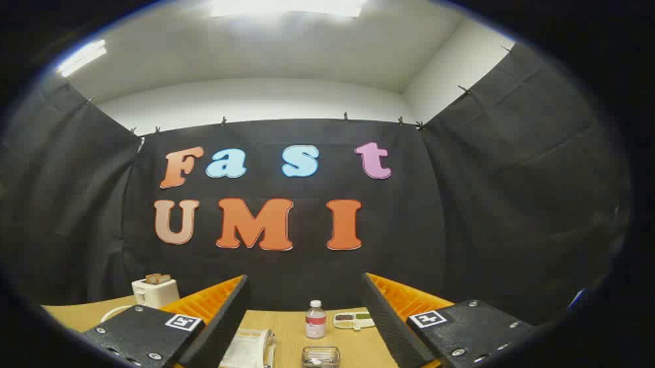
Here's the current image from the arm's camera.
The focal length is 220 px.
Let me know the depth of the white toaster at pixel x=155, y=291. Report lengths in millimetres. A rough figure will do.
460
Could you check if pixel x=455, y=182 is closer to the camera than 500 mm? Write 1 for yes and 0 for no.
0
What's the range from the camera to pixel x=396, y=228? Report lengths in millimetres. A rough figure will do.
1013
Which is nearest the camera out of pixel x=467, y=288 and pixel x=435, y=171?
pixel x=467, y=288
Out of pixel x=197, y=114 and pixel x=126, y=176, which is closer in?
pixel x=126, y=176
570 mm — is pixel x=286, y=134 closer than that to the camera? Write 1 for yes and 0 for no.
0
